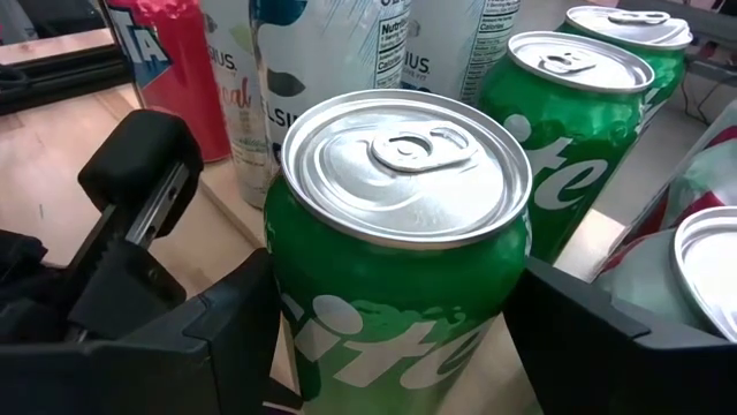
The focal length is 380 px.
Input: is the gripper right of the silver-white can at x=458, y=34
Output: no
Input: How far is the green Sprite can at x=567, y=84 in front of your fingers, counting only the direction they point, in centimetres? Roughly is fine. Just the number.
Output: 4
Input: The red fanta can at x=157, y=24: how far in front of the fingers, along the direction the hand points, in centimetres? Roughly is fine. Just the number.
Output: 12
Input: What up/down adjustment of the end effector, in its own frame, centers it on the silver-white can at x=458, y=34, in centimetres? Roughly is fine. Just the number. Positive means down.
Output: -7
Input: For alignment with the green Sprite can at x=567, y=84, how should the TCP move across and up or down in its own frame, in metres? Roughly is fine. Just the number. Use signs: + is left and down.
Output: -0.06, -0.05
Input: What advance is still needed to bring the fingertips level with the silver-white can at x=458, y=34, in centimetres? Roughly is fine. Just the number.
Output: 9
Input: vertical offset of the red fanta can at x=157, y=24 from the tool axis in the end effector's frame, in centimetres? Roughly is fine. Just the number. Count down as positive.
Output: -8
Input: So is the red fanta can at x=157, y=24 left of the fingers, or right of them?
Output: left
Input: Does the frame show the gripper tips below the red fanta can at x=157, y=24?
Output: yes
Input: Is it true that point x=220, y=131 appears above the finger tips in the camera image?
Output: yes
